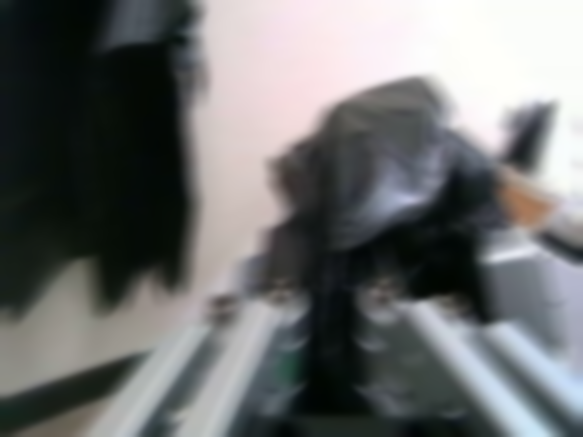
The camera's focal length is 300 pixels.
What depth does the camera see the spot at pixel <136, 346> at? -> 0.509 m
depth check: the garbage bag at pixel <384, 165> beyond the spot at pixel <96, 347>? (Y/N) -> N
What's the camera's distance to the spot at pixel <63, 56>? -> 0.239 m
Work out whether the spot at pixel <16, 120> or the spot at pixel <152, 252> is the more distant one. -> the spot at pixel <152, 252>
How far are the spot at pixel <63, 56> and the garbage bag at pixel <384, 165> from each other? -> 0.269 m
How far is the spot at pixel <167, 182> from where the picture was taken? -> 0.338 m
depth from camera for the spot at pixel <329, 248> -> 0.103 m
